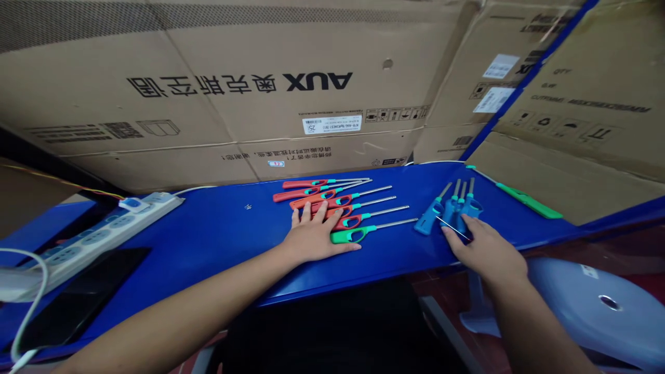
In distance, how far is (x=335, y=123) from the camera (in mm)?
407

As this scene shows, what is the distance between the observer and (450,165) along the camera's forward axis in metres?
0.61

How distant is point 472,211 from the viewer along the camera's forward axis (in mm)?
403

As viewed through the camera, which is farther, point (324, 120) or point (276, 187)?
point (276, 187)

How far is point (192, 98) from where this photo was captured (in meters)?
0.31

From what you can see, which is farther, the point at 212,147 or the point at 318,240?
the point at 212,147

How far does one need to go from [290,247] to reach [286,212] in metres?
0.16

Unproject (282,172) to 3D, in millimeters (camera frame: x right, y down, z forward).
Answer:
(-173, -61, 515)

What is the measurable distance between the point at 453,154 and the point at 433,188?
256 mm

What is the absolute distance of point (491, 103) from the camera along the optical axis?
460mm

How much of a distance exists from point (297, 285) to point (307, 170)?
0.38 meters

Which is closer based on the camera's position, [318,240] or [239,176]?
[318,240]

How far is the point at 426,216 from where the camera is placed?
393mm

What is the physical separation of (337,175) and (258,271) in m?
0.40

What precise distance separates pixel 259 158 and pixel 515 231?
74.3 centimetres

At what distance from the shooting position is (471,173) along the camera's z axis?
55.7 centimetres

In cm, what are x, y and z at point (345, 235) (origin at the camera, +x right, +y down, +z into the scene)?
(1.6, 13.5, 35.2)

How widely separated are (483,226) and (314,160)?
45.0 cm

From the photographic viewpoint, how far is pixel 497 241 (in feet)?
0.91

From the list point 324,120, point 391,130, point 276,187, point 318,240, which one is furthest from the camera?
point 276,187

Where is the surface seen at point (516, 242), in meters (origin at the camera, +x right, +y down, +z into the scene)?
(0.480, 0.197, 0.449)

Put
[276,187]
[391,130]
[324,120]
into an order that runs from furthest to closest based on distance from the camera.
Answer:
1. [276,187]
2. [391,130]
3. [324,120]

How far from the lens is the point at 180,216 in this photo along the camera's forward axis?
0.40 metres
